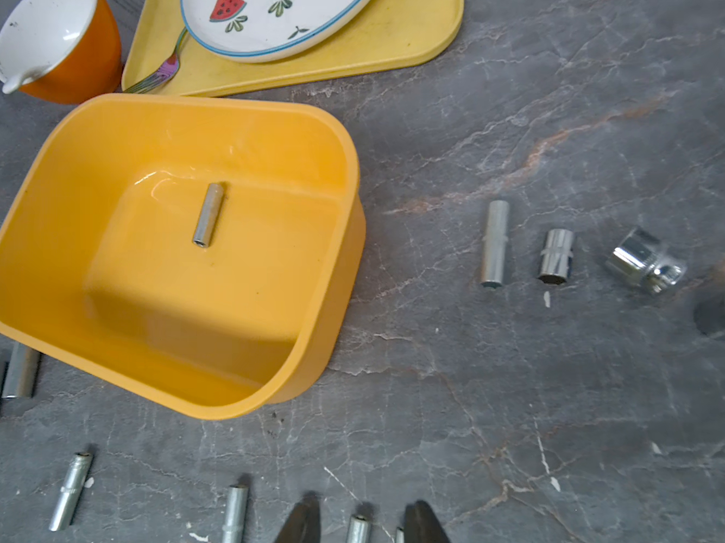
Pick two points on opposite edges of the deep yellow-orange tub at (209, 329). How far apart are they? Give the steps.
Actual size ≈ 16.4 cm
Opposite edges: (124, 388), (245, 100)
Apparent size = √((245 - 124)² + (388 - 100)²) = 312 px
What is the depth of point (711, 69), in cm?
21.2
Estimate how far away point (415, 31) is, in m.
0.273
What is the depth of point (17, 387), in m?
0.279
